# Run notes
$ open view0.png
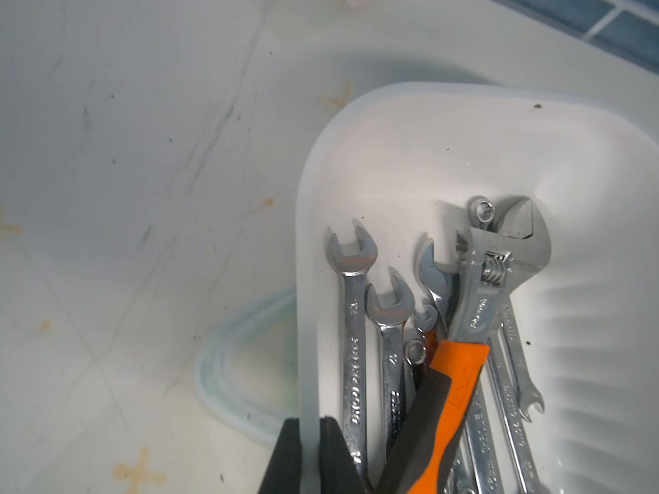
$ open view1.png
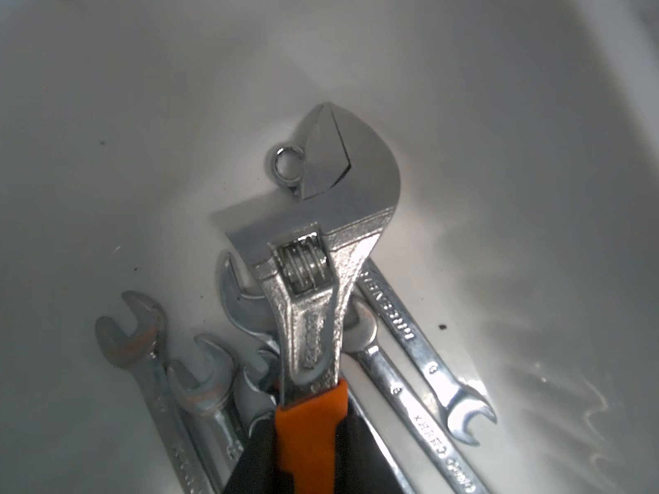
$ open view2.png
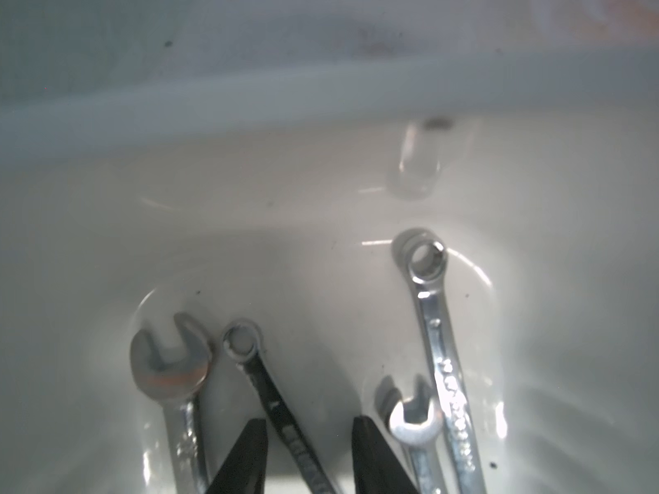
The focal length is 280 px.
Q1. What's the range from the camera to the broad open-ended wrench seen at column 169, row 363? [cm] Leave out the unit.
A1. 8.5

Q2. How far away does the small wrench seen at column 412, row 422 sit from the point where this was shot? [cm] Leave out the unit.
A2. 9.4

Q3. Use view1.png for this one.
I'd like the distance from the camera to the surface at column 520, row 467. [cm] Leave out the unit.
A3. 9.9

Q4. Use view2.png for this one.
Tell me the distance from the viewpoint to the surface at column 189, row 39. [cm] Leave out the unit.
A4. 8.3

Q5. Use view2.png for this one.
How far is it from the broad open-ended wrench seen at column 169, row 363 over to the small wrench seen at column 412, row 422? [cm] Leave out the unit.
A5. 8.4

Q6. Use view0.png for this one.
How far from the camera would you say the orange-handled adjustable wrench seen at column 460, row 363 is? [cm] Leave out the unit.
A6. 13.8

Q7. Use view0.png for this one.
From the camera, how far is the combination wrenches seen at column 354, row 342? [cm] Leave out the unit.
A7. 14.5

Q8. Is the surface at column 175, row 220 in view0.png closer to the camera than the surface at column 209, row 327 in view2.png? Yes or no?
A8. no

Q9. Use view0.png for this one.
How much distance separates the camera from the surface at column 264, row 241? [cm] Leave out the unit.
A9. 15.4

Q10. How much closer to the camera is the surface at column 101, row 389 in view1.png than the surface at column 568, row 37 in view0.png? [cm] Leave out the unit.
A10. 13.4

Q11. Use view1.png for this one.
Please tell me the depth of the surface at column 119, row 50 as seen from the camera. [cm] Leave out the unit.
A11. 10.3

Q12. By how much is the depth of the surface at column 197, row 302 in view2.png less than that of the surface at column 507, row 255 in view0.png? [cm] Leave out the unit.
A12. 7.9

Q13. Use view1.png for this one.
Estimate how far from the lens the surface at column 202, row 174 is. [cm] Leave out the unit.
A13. 10.2

